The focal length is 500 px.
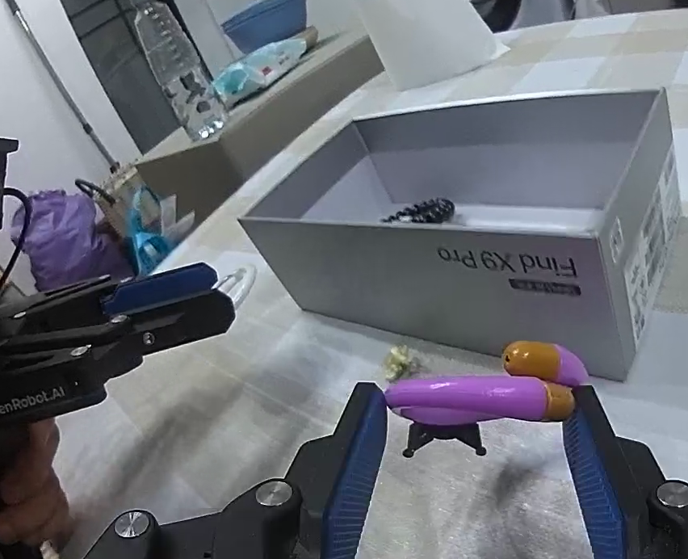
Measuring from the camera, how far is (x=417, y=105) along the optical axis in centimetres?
45.7

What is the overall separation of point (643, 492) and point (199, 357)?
267 millimetres

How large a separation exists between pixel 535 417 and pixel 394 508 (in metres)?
0.079

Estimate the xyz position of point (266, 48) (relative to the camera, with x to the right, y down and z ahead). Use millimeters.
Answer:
(-131, -334, 679)

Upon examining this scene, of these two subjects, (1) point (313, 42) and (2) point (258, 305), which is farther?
(1) point (313, 42)

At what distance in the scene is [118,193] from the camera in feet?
3.701

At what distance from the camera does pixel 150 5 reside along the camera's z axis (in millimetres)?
532

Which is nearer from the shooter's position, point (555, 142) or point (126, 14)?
point (555, 142)

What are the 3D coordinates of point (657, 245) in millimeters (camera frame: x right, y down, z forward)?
(114, -13, 156)

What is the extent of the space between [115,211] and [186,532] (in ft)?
4.047

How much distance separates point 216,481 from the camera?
20.9 cm

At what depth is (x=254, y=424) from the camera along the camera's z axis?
0.226 m

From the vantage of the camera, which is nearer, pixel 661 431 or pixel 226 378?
pixel 661 431

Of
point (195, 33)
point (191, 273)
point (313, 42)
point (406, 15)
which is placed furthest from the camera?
point (195, 33)

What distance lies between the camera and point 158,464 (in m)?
0.239

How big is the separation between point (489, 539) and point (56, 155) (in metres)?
1.637

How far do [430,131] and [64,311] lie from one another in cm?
21.2

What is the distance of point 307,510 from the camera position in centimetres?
7.8

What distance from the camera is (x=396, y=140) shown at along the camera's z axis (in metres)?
0.275

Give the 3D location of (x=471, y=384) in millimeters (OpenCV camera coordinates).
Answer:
(28, 24, 108)

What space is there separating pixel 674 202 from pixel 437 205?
0.401 ft

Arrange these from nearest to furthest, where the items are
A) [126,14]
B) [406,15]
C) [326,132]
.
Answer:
[406,15]
[326,132]
[126,14]

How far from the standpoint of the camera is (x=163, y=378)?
299mm
